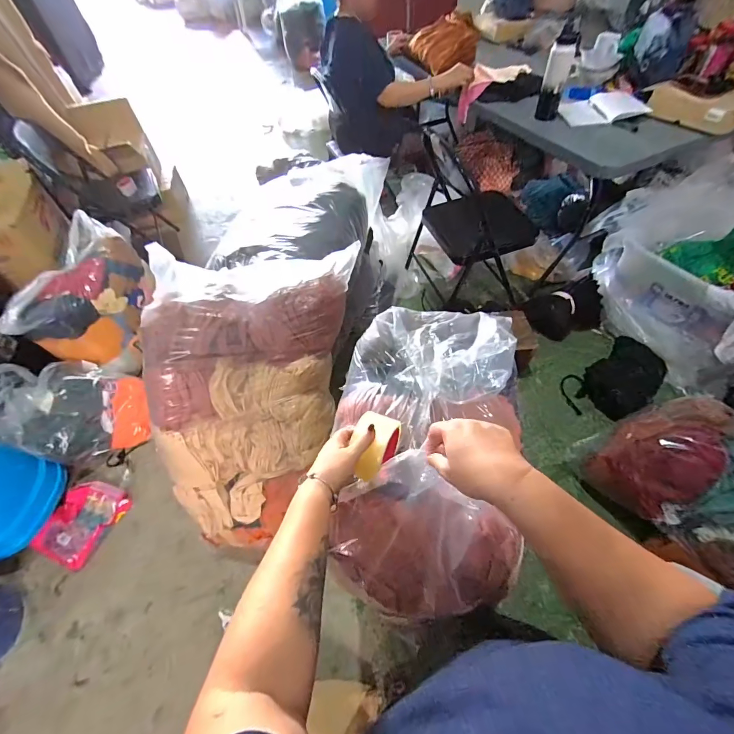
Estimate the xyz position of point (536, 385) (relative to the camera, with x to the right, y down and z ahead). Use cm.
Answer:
(75.0, 8.0, 159.0)

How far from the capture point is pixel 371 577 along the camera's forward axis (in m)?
0.472

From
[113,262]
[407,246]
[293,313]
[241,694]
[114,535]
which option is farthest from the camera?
[407,246]

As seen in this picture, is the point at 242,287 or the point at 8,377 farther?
the point at 8,377

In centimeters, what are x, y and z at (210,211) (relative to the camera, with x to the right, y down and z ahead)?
(-108.4, -108.0, 247.0)

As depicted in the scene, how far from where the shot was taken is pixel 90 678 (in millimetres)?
1077

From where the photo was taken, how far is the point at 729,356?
4.208 feet

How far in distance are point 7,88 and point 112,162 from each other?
46.2cm

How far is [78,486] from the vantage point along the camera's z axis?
1385 millimetres

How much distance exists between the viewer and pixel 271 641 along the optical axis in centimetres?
28.0

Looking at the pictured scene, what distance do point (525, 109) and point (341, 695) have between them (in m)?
2.180

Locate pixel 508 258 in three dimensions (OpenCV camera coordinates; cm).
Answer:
(74.5, -57.3, 188.5)

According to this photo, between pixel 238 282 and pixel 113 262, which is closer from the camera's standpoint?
pixel 238 282

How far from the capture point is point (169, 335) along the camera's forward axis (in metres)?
0.937

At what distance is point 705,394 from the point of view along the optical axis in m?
1.386

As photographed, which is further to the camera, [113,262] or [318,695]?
[113,262]

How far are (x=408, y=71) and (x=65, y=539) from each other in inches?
107.78

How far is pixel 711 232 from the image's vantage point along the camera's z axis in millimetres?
1467

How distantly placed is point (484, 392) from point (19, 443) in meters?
1.566

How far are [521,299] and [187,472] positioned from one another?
5.244ft

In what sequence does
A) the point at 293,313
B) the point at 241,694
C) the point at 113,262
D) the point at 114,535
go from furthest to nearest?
the point at 113,262, the point at 114,535, the point at 293,313, the point at 241,694

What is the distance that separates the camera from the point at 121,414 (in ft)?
4.973

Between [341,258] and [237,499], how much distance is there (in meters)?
0.750
